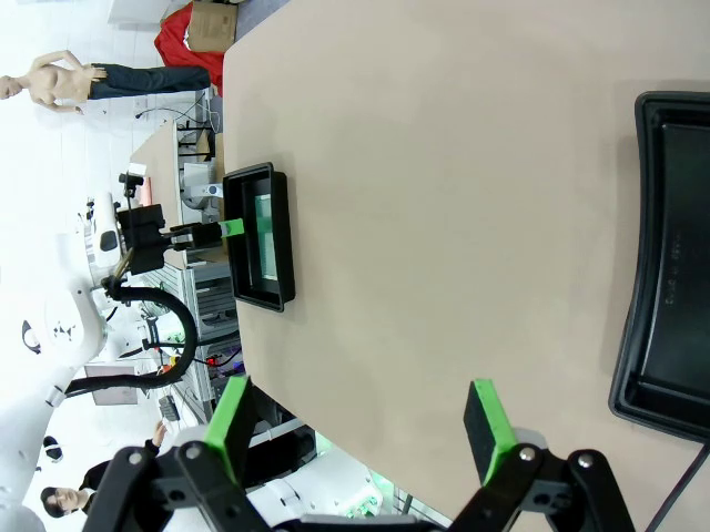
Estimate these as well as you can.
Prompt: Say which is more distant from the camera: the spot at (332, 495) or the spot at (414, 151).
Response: Looks like the spot at (332, 495).

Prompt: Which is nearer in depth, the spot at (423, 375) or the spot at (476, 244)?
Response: The spot at (476, 244) is closer.

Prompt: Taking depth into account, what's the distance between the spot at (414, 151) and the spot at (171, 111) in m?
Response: That's roughly 3.249 metres.

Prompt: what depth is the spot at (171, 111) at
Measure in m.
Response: 2.866 metres.

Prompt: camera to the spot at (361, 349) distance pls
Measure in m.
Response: Somewhere near 0.430 metres.

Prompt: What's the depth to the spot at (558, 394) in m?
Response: Close to 0.259 metres.

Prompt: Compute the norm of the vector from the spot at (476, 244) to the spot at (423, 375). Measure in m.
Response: Close to 0.139 metres.

